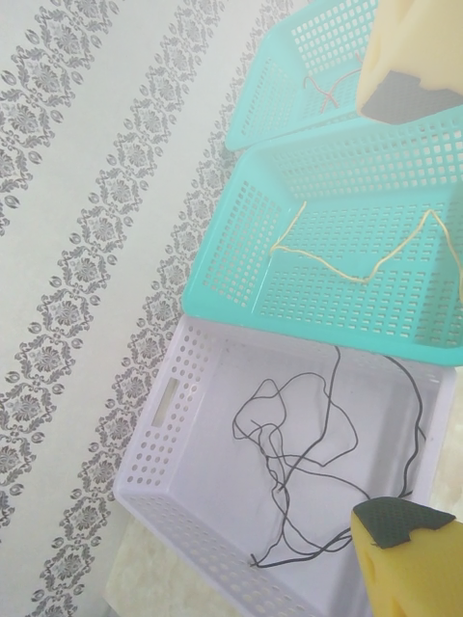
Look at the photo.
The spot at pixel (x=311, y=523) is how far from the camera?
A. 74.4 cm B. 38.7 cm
B
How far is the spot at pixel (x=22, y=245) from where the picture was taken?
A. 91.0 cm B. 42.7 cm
B
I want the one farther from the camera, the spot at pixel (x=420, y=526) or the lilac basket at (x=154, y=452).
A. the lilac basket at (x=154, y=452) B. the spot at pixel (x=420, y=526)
A
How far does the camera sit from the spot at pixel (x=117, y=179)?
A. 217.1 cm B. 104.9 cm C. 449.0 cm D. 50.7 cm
D
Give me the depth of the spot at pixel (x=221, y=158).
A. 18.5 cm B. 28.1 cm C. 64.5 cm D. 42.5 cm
C
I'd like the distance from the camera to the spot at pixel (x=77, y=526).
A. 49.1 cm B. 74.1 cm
A
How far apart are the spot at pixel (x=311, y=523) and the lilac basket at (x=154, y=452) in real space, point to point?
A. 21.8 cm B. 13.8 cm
A
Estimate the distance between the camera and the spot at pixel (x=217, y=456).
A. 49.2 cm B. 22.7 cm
A
